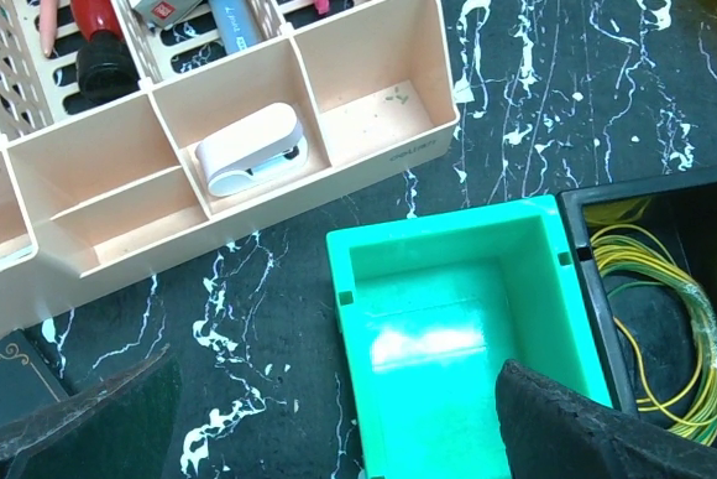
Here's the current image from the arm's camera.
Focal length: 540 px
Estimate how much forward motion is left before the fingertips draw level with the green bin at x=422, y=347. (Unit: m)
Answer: 0.111
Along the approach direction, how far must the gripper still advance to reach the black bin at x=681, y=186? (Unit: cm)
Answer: 13.9
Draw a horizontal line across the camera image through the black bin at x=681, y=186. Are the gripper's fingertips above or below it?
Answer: below
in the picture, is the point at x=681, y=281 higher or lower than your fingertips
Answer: higher
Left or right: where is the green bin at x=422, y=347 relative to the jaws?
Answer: right
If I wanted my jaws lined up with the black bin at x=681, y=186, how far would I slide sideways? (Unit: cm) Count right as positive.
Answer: +17.7
